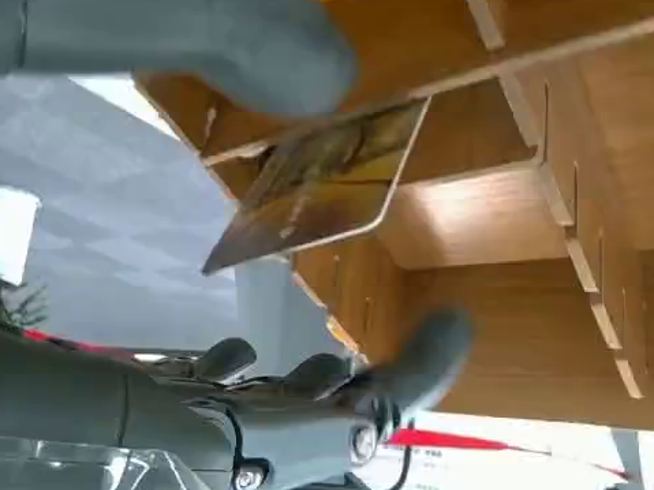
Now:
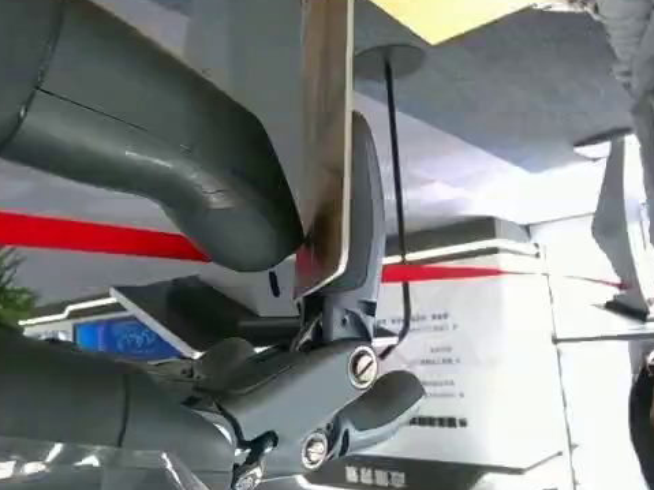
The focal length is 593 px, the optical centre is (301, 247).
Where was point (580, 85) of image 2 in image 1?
hidden
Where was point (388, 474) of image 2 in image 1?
out of view
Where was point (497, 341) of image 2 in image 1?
out of view
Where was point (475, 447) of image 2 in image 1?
out of view
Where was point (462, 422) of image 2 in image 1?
out of view
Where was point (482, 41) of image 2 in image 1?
hidden
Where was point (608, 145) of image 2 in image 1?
hidden
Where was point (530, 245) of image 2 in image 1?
hidden
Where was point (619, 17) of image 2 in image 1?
out of view
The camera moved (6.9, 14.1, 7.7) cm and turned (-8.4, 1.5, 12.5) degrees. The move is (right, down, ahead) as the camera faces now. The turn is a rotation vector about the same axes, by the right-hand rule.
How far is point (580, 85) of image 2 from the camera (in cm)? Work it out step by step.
Same point in image 1: hidden, so can't triangulate
Depth by eye ≈ 268.7 cm
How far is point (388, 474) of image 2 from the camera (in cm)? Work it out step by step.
Same point in image 1: out of view, so can't triangulate
Depth by eye ≈ 577.1 cm
